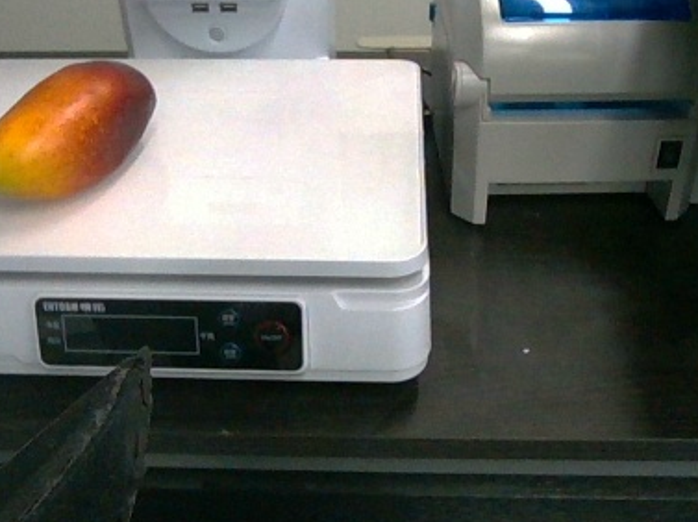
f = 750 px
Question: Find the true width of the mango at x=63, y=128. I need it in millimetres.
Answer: 59 millimetres.

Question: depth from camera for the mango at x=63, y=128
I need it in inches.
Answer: 14.8 inches.

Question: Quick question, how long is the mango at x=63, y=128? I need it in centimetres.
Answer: 10.2 centimetres.

